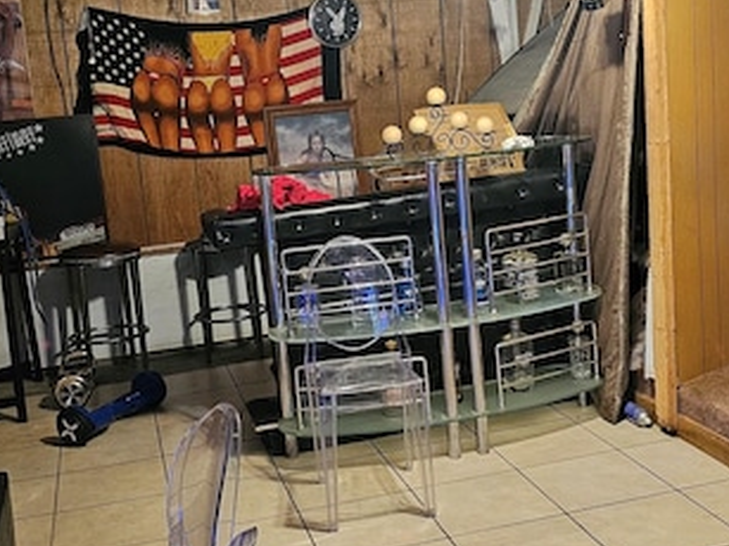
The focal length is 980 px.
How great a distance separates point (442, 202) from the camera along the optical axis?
3913mm

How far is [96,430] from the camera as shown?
14.4 feet

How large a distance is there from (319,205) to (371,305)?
473 millimetres

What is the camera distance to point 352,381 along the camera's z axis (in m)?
3.58

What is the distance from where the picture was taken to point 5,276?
475 cm

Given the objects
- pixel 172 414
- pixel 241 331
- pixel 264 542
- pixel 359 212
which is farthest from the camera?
pixel 241 331

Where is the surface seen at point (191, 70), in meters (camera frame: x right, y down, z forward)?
(-1.01, -1.19, 5.74)

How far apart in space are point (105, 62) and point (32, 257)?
1.25m

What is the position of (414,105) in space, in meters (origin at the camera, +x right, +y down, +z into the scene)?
(0.32, -1.06, 6.12)

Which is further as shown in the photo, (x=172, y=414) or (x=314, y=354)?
(x=172, y=414)

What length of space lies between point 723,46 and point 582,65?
72 cm

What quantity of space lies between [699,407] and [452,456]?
3.16 feet

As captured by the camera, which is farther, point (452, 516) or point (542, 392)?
point (542, 392)

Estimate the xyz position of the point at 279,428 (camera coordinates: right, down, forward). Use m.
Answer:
(-0.34, 0.62, 3.93)

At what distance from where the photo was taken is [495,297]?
395cm

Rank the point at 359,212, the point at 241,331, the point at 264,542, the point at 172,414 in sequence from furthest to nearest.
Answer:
the point at 241,331
the point at 172,414
the point at 359,212
the point at 264,542

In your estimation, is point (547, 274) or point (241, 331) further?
point (241, 331)

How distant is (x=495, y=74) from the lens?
571cm

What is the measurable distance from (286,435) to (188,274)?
6.61 ft

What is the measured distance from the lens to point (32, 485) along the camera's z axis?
391 centimetres

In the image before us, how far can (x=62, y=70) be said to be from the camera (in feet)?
18.2

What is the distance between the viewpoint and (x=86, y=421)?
4.32 meters

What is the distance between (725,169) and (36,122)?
11.3ft
